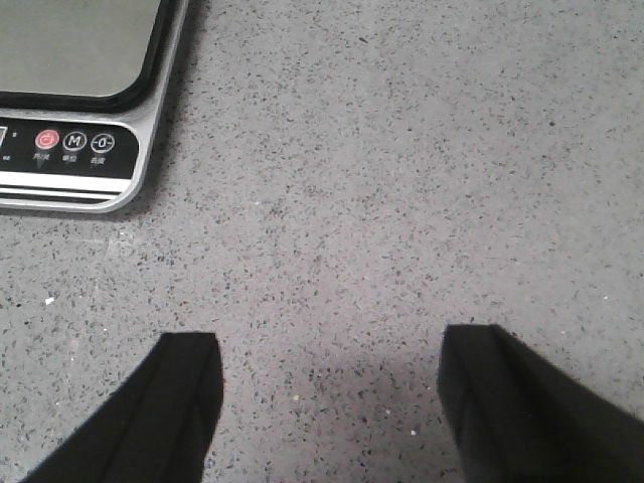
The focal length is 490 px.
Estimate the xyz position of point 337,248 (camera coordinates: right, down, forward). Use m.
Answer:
(0.010, 0.009, 0.260)

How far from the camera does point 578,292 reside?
0.820ft

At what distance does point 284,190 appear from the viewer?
0.900 feet

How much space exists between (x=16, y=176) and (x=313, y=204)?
0.151 m

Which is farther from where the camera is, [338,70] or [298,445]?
[338,70]

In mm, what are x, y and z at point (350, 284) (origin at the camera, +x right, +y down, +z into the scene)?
(16, 28, 251)

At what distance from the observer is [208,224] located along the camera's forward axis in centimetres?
26.4

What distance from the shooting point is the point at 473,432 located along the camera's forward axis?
8.7cm

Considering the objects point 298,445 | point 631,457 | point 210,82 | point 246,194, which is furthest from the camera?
point 210,82

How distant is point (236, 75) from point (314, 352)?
0.178 meters

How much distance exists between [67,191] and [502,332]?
22.2 cm

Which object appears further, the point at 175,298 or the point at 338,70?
the point at 338,70

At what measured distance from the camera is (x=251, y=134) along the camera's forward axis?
291 millimetres

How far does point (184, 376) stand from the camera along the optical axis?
9.1 centimetres

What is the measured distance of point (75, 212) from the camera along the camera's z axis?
0.267m

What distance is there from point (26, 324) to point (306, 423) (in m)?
0.142

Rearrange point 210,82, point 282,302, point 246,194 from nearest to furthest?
1. point 282,302
2. point 246,194
3. point 210,82

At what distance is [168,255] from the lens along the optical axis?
10.11 inches

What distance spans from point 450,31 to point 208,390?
302 mm

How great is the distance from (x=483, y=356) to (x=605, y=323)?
7.20 inches

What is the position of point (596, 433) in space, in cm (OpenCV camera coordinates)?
(3.8, 2.8, 6.9)

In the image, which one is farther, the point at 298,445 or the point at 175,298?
the point at 175,298

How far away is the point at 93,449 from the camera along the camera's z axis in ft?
0.239
